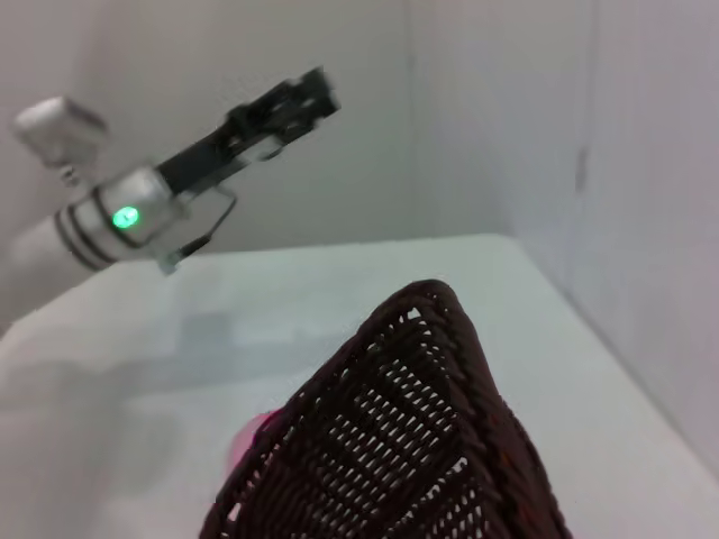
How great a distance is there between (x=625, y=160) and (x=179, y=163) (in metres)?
0.330

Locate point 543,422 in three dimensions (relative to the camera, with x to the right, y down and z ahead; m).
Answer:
(0.132, 0.114, 0.513)

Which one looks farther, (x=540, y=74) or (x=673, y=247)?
(x=540, y=74)

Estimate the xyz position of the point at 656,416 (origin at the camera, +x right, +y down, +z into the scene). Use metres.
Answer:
(0.215, 0.108, 0.510)

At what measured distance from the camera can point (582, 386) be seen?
0.553 meters

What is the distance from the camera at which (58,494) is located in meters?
0.469

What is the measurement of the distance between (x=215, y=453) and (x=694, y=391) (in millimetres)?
338

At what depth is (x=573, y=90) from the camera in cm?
57.6

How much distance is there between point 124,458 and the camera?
502mm

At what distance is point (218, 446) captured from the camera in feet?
1.676

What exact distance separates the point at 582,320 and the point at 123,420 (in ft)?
1.333

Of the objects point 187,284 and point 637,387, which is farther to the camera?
point 187,284

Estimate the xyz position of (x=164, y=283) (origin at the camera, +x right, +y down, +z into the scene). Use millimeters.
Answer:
(-225, 14, 759)

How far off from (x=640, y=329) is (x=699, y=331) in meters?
0.076

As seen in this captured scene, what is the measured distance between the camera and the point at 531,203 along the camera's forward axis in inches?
27.95

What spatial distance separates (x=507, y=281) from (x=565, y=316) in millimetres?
92

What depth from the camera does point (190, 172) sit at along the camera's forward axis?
50.5cm

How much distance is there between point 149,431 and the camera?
52.8 centimetres

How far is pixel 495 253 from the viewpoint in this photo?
786 mm

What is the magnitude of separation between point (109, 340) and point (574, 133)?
1.529 feet
